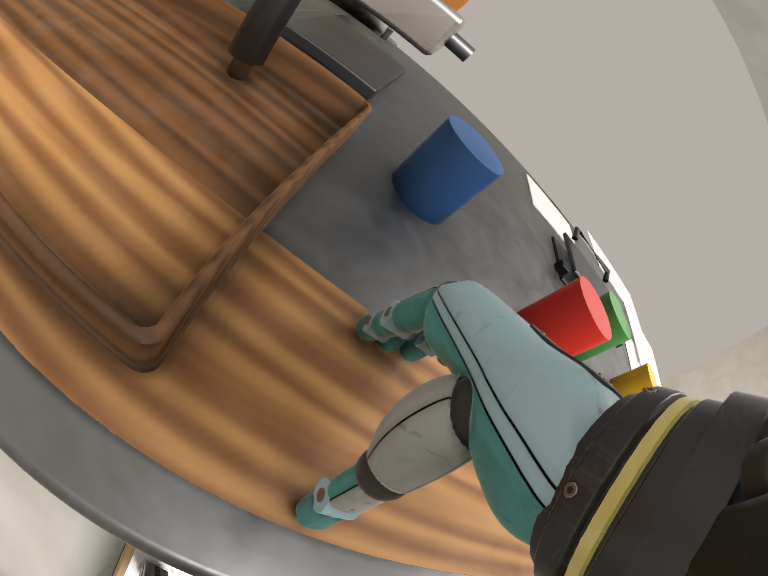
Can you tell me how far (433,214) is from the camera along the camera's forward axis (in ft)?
1.16

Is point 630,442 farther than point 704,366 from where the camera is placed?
No

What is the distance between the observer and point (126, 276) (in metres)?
0.14

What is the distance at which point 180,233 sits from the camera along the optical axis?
176mm

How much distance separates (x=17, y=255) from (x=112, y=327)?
0.07 m

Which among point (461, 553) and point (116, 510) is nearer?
point (116, 510)

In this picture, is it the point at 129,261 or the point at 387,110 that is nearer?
the point at 129,261

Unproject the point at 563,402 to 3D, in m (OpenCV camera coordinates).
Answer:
(0.040, 0.026, 0.068)

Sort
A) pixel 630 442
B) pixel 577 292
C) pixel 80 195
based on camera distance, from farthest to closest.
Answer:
pixel 577 292 > pixel 80 195 > pixel 630 442

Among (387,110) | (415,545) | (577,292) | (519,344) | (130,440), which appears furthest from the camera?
(387,110)

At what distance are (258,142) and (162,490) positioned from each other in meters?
0.25

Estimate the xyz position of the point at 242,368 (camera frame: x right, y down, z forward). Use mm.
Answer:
(-73, 41, 166)

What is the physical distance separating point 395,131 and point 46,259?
420mm

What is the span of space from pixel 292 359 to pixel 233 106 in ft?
0.72

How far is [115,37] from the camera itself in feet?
0.63

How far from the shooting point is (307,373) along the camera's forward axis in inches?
7.46

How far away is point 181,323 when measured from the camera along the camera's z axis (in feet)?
0.42

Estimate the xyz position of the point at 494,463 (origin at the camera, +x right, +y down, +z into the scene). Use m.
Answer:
(0.026, 0.041, 0.072)

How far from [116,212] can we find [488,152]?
1.085ft

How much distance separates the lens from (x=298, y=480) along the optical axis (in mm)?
155

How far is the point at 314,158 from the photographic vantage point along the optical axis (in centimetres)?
21.2

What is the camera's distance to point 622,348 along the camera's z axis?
0.72 m

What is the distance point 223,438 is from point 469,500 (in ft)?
0.57
